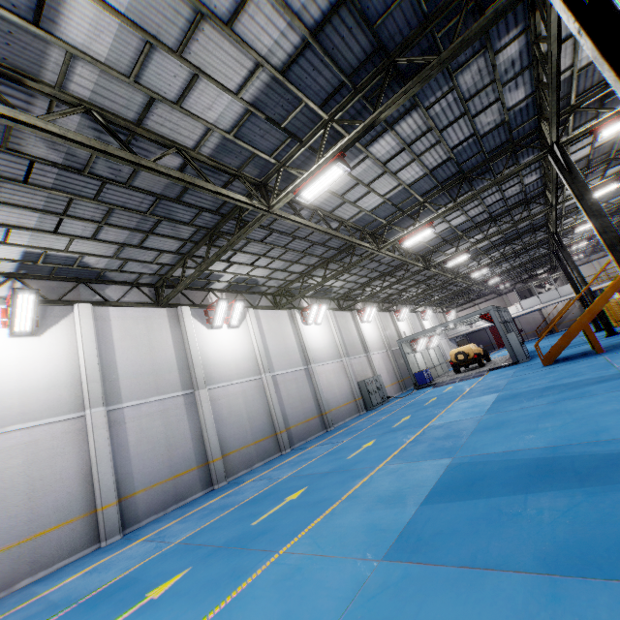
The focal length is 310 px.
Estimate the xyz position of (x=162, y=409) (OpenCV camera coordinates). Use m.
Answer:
(-5.88, 3.95, 12.34)

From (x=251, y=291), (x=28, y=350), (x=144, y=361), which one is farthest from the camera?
(x=251, y=291)

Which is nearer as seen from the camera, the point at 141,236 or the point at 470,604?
the point at 470,604

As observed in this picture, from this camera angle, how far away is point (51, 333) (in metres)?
10.6

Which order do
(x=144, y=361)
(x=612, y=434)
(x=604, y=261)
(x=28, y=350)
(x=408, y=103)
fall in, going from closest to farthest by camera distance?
(x=612, y=434)
(x=408, y=103)
(x=28, y=350)
(x=144, y=361)
(x=604, y=261)

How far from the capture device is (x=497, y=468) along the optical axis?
6.11m

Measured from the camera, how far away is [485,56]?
8.05 metres

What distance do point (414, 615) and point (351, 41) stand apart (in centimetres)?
960

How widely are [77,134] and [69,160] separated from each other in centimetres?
205

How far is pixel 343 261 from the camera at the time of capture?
1859cm

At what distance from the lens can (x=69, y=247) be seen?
33.0 ft

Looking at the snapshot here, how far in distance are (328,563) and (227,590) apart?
167cm

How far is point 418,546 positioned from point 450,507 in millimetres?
1160

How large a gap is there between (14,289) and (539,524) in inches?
532

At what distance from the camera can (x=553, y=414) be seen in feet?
27.4

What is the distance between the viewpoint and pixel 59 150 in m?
7.01

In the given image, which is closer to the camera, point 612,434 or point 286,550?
point 286,550

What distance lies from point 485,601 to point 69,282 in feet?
47.2

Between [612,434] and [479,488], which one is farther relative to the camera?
[612,434]

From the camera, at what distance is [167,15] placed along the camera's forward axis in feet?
17.5

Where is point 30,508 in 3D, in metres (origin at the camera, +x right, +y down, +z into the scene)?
(-7.85, 5.57, 8.71)

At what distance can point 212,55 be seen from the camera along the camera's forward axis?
241 inches

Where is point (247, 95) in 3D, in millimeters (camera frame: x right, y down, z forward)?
(-1434, -4924, 7113)
